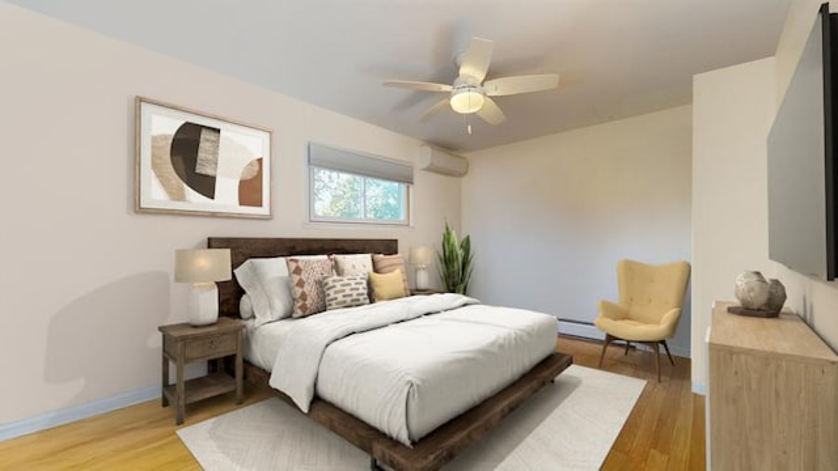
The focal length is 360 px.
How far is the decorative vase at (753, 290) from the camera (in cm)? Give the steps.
Edge pixels: (751, 270), (751, 309)
True size ≈ 20.3 cm
Apparent size = 309 - 270 = 39 px
Depth = focal length × true size / apparent size = 360 × 20.3 / 39 = 187.4 cm
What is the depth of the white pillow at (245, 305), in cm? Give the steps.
Edge pixels: (242, 294), (247, 319)
True size ≈ 21.3 cm
Apparent size = √((247 - 242)² + (319 - 294)²) = 25 px
Depth = focal length × true size / apparent size = 360 × 21.3 / 25 = 306.7 cm
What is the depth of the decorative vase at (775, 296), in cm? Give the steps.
Edge pixels: (778, 279), (775, 313)
True size ≈ 17.3 cm
Apparent size = √((778 - 775)² + (313 - 279)²) = 34 px
Depth = focal length × true size / apparent size = 360 × 17.3 / 34 = 183.2 cm
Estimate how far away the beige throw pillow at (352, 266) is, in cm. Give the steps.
Edge pixels: (334, 265), (372, 264)
True size ≈ 36.6 cm
Apparent size = √((372 - 334)² + (265 - 264)²) = 38 px
Depth = focal length × true size / apparent size = 360 × 36.6 / 38 = 346.7 cm
